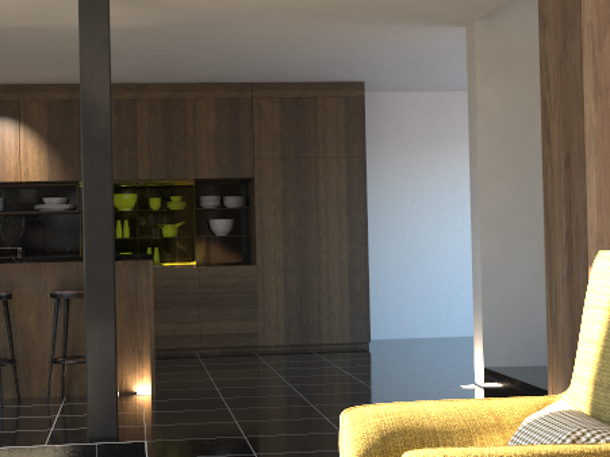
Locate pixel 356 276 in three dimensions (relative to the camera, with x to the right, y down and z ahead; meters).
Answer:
(0.52, 0.48, 12.12)

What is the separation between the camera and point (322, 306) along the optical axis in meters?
12.1

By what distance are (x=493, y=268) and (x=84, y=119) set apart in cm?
340

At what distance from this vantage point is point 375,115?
13061 millimetres

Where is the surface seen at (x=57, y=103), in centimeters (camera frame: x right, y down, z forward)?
(-243, -123, 1170)

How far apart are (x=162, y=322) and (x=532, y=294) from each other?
4.32m

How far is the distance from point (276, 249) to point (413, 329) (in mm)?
2030

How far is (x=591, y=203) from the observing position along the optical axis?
402 centimetres

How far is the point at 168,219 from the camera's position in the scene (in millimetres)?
12256

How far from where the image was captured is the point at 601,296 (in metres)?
3.24

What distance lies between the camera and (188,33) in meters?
9.00

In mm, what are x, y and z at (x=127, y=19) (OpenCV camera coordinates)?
(-1243, -1466, 8376)

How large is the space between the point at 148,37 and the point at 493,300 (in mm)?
3273

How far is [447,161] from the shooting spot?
1317 cm

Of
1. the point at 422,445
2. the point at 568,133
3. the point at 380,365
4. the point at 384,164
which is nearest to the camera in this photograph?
the point at 422,445

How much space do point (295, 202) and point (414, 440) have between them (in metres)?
8.80

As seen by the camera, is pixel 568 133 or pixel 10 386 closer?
pixel 568 133

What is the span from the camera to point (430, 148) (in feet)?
43.1

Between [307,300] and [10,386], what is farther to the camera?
[307,300]

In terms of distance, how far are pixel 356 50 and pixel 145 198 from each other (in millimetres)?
3195

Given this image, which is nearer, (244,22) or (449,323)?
(244,22)

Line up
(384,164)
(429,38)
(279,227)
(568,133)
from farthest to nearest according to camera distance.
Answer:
(384,164) > (279,227) > (429,38) > (568,133)

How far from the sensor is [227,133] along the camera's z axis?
11945 mm
